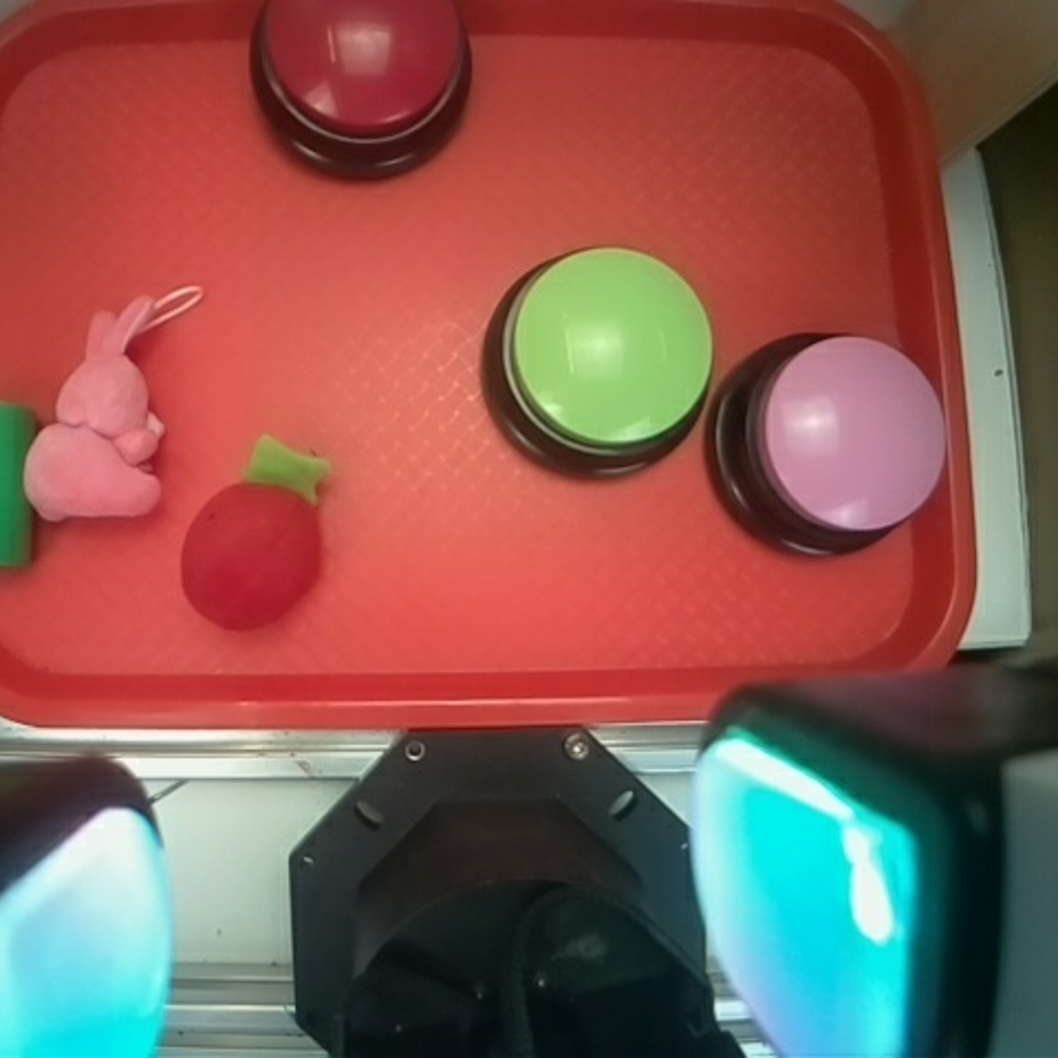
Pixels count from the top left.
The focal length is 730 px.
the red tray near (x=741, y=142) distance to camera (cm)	30
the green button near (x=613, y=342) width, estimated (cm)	7
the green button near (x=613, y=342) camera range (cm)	26
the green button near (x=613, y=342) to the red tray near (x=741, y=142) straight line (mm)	120
